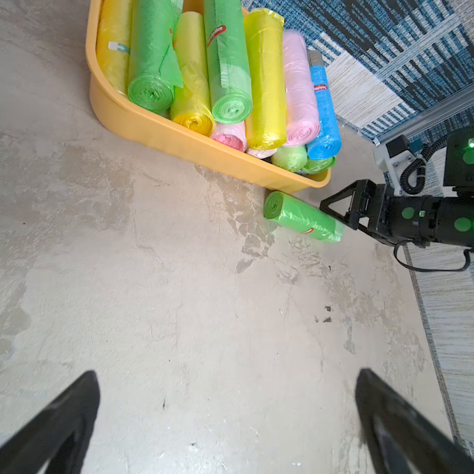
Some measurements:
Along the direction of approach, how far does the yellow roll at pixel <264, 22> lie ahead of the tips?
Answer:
30.3 centimetres
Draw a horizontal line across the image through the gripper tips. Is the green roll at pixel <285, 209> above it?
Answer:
Yes
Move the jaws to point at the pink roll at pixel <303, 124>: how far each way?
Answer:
Right 8.7 centimetres, up 5.2 centimetres
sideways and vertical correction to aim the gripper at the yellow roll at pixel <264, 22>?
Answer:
Right 4.0 centimetres, up 14.9 centimetres
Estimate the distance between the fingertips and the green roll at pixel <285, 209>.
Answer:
29.9 centimetres
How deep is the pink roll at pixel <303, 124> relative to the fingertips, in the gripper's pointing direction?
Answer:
26.7 centimetres
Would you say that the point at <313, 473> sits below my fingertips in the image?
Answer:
Yes
